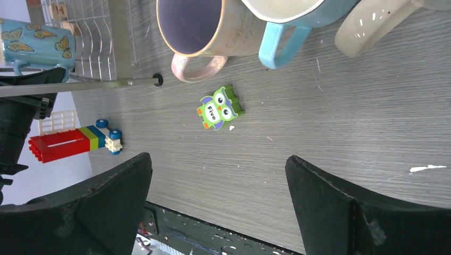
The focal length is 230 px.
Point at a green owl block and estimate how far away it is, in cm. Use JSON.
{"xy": [219, 110], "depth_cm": 34.1}
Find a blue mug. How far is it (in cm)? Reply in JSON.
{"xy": [38, 46], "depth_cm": 42.8}
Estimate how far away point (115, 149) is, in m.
0.56
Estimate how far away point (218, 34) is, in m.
0.20
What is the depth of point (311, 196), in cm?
10.7
